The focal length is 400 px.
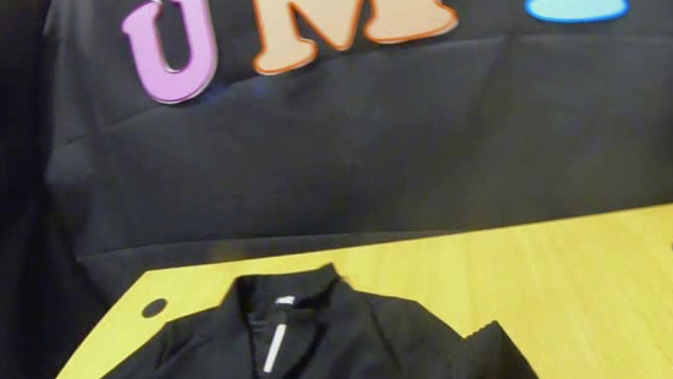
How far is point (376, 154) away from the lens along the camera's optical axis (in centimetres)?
69.1

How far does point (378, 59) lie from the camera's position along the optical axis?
2.079ft

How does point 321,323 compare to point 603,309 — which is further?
point 321,323

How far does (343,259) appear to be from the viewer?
586 millimetres

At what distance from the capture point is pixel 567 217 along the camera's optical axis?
596mm

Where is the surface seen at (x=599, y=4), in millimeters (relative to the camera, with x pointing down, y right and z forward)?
(-354, 361, 470)

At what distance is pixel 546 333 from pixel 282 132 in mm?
582

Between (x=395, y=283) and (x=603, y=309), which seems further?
(x=395, y=283)

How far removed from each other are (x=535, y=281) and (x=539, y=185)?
263 millimetres

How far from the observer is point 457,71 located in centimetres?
59.5

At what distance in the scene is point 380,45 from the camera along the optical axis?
24.58 inches

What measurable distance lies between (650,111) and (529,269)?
372 millimetres

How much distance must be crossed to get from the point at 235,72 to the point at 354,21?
24.8cm

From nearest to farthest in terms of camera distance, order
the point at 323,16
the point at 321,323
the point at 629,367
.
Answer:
the point at 629,367 < the point at 321,323 < the point at 323,16

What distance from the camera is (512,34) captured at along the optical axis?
0.54 meters

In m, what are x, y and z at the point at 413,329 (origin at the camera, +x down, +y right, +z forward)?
(0.157, 0.073, 0.373)

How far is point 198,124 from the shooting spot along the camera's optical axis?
0.80 m

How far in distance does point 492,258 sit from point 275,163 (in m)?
0.46

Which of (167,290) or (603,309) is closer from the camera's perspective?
(603,309)

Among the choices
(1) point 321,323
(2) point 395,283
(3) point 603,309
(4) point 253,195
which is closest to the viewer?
(3) point 603,309

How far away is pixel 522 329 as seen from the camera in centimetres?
33.6

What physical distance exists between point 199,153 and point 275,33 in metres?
0.31

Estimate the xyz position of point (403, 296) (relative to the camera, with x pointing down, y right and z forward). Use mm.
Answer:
(141, 77, 455)
